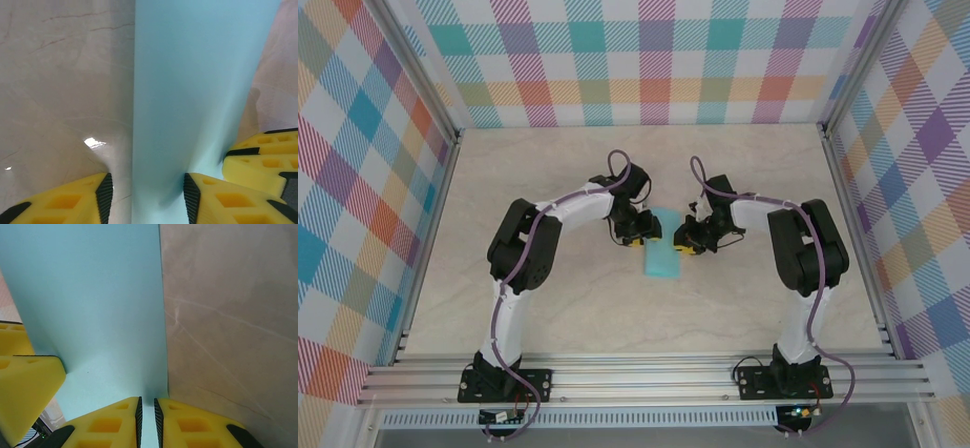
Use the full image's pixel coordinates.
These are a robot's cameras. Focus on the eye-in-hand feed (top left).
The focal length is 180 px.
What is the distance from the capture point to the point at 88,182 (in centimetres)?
7.8

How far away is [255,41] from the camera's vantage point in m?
0.10

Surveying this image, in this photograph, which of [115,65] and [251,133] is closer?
[115,65]

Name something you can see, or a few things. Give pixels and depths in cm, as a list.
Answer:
- paper (195, 94): 9.4 cm

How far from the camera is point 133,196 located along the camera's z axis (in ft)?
0.35

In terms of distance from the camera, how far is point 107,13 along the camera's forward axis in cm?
6.4

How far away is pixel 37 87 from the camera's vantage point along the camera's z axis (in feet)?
0.21

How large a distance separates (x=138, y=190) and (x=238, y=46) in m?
0.10

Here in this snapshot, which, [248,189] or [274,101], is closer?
[248,189]

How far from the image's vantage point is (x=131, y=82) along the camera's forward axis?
3.08 inches

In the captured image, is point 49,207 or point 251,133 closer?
point 49,207

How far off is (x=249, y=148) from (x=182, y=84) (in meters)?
0.08

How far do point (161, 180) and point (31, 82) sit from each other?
8.3 centimetres

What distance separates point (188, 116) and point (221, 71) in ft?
0.10

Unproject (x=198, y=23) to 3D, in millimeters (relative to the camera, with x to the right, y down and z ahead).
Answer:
(22, -38, 78)

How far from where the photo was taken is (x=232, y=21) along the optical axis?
0.284 feet

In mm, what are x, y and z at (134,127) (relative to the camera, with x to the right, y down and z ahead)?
(-6, 7, 88)

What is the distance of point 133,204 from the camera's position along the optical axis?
0.11 metres
